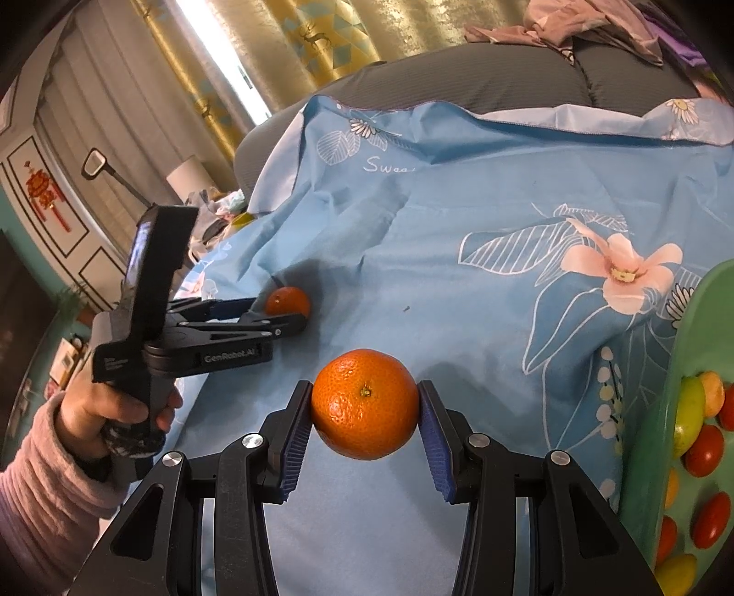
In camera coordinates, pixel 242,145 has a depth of 0.559 m.
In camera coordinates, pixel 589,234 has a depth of 0.146 m.
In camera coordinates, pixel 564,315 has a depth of 0.132 m.
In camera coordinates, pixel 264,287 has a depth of 0.277 m.
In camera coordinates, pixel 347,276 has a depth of 0.248 m.
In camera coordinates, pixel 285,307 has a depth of 0.243 m.
